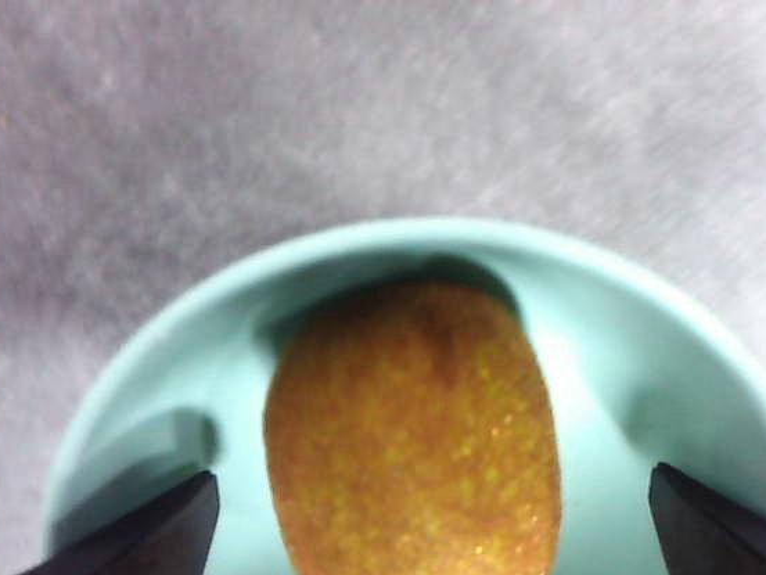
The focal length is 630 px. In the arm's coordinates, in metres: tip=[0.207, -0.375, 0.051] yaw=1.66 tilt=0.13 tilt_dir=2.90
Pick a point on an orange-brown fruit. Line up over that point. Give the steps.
Orange-brown fruit: at (412, 457)
Spot straight below the gripper: (442, 484)
Error right in the image: about -0.006 m
Error up in the image: about 0.014 m
Image right, in the arm's axes = (cos(yaw), sin(yaw)) = (cos(1.66), sin(1.66)) = (-0.089, 0.996)
Image up, in the arm's axes = (-sin(yaw), cos(yaw)) = (-0.996, -0.089)
Move = error right * image right + error up * image up = -0.006 * (-0.089, 0.996) + 0.014 * (-0.996, -0.089) = (-0.013, -0.007) m
Target = tip + move = (0.207, -0.375) + (-0.013, -0.007) = (0.194, -0.382) m
Length of the move = sqrt((-0.013)^2 + (-0.007)^2) = 0.015 m
Already lined up (within 0.02 m)? 0.015 < 0.02, so yes
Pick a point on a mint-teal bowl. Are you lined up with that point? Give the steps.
Mint-teal bowl: at (676, 317)
Spot straight below the gripper: (442, 484)
Error right in the image: about 0.046 m
Error up in the image: about 0.031 m
Image right, in the arm's axes = (cos(yaw), sin(yaw)) = (cos(1.66), sin(1.66)) = (-0.089, 0.996)
Image up, in the arm's axes = (-sin(yaw), cos(yaw)) = (-0.996, -0.089)
Move = error right * image right + error up * image up = 0.046 * (-0.089, 0.996) + 0.031 * (-0.996, -0.089) = (-0.035, 0.043) m
Target = tip + move = (0.207, -0.375) + (-0.035, 0.043) = (0.172, -0.332) m
Length of the move = sqrt((-0.035)^2 + 0.043^2) = 0.055 m
Lined up (within 0.02 m)? 0.055 >= 0.02, so no
